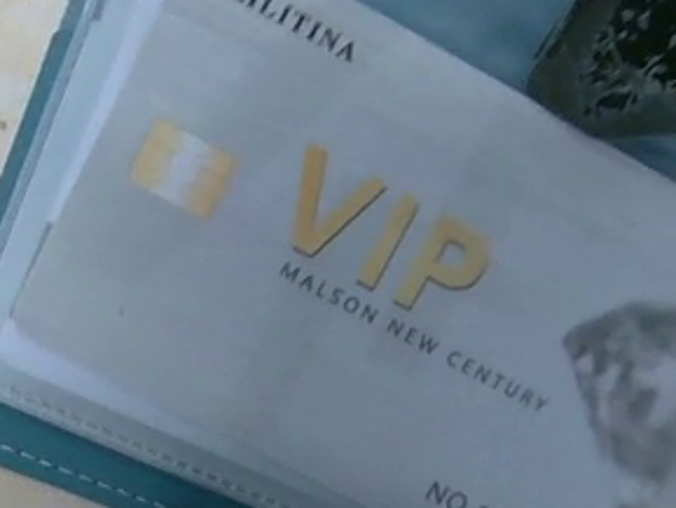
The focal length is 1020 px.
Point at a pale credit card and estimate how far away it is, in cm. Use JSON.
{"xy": [398, 289], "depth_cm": 12.4}
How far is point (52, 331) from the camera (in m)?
0.125
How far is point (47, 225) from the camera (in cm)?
12.3
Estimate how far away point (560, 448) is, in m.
0.130
